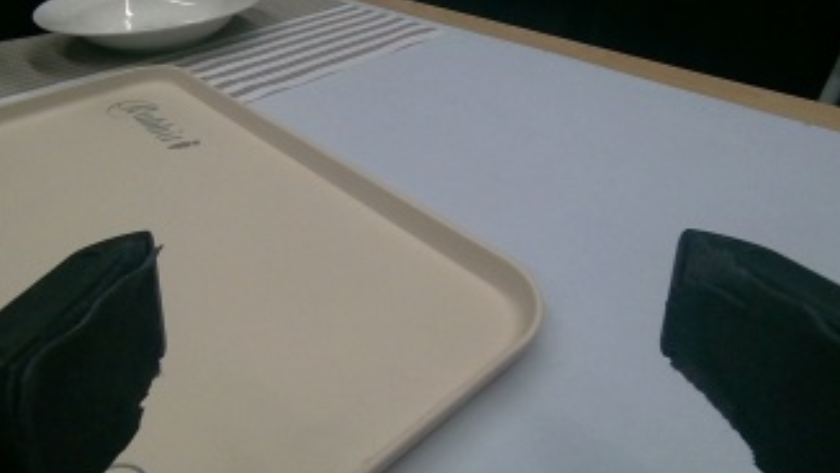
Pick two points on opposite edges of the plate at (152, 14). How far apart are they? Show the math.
Real span ≈ 19.6 cm
Opposite edges: (40, 27), (257, 0)
Span in the image = sqrt((257 - 40)^2 + (27 - 0)^2) = 219 px
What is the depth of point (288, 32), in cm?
55.2
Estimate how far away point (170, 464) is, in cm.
18.3
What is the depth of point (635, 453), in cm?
18.6
